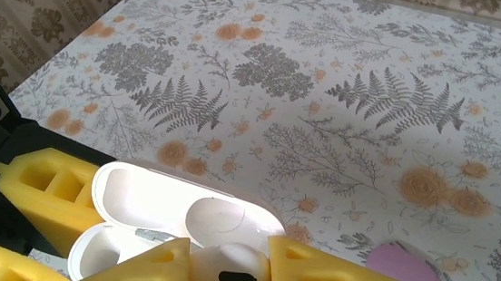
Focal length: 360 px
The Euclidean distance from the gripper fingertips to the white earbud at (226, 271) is 0.6 in.
